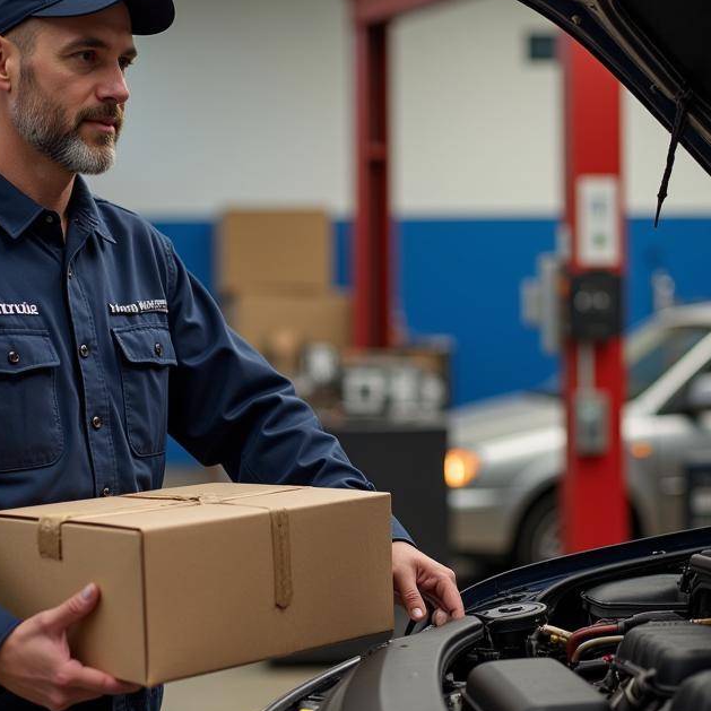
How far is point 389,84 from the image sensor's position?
326 inches

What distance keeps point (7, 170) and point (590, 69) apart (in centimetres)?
418

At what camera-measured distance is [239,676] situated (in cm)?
535

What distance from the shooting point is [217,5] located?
12455 mm

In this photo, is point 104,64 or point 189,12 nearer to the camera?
point 104,64

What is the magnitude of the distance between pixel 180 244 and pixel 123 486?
10631mm

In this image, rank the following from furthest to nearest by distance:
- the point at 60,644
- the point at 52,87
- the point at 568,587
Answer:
the point at 568,587 > the point at 52,87 > the point at 60,644

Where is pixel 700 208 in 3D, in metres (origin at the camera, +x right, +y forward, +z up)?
(3.01, 12.55, 1.28)

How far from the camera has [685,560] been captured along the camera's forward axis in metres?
2.19

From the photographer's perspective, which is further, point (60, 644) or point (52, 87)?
point (52, 87)

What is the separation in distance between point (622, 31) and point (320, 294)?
9209 millimetres

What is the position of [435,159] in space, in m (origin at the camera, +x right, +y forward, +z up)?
(0.70, 12.50, 1.72)

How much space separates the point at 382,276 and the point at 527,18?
489cm

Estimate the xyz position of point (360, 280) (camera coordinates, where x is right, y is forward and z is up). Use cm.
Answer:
(2, 829, 44)

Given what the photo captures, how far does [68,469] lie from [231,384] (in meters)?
0.35

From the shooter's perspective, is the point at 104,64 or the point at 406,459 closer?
the point at 104,64

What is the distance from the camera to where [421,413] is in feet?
20.7

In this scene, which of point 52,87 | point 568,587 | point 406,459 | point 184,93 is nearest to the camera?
point 52,87

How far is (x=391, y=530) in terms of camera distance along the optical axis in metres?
1.83

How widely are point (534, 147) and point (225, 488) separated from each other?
36.2 ft

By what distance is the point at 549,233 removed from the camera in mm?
12468

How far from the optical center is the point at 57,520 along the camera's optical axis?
151 cm

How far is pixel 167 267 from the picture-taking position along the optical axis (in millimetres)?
2046
